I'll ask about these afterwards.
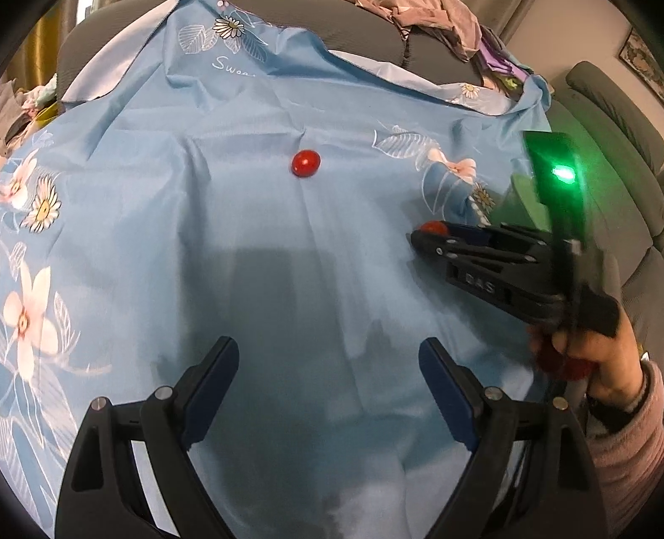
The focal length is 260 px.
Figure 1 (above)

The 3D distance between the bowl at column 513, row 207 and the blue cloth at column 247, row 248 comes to 25 cm.
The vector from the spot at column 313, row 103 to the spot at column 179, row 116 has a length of 18 cm.
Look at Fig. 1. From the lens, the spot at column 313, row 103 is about 31 cm away.
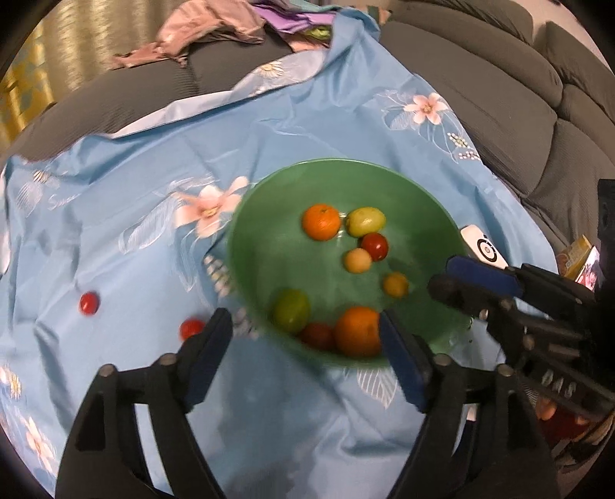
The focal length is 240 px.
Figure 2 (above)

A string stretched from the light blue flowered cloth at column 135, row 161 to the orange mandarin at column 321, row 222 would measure 40 cm.
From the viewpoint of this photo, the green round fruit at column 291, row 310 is 19 cm away.
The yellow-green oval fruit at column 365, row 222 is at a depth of 25 cm.
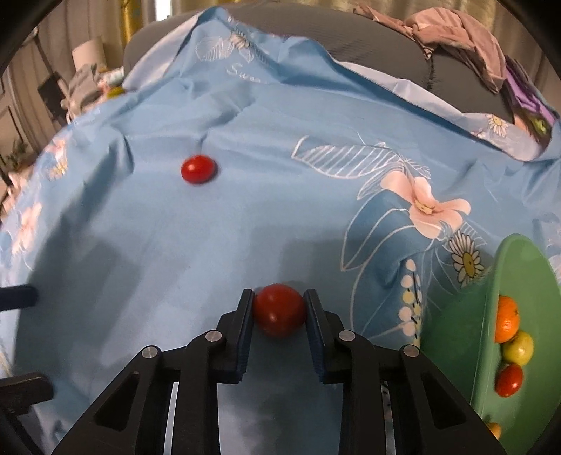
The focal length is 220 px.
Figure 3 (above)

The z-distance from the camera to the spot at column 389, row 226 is 13 cm.
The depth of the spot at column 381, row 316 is 11 cm.
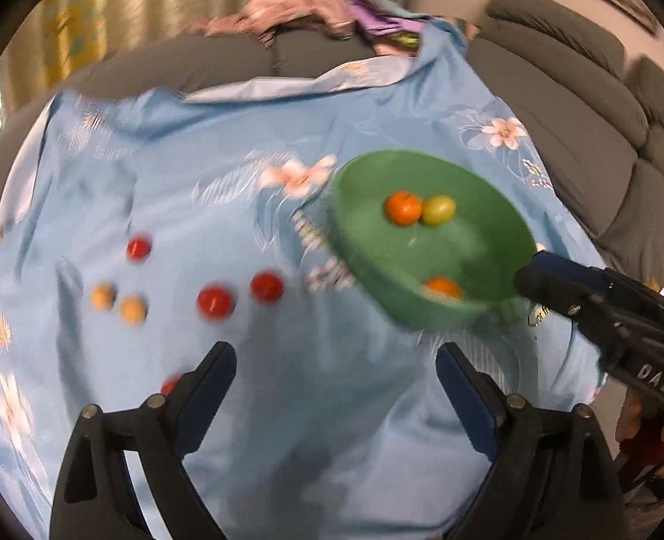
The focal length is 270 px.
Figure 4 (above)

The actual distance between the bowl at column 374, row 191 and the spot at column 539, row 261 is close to 20 cm.
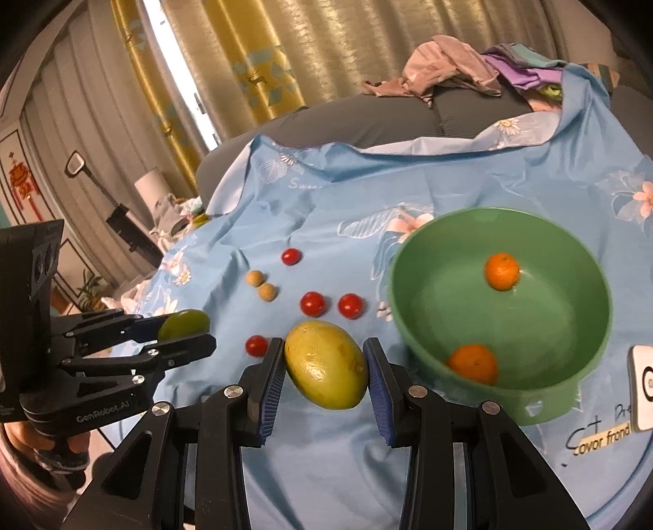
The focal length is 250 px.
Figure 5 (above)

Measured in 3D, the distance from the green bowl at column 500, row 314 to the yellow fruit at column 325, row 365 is 22 cm.
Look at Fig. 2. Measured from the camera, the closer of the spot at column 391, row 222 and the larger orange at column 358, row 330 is the larger orange at column 358, row 330.
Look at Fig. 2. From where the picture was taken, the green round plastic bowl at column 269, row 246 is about 24 cm away.
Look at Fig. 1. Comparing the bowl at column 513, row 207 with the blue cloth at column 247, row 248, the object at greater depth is the bowl.
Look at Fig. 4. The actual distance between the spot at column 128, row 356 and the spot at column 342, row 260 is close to 21 cm.
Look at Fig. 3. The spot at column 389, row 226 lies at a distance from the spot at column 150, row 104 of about 40 cm.
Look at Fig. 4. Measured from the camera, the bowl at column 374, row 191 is 29 cm away.
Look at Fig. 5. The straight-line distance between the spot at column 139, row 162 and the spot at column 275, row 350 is 155 cm.
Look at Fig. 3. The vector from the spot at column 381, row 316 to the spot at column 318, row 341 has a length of 5 cm.
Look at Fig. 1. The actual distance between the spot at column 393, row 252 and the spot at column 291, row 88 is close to 32 cm.
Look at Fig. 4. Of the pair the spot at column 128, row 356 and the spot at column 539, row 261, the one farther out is the spot at column 128, row 356.
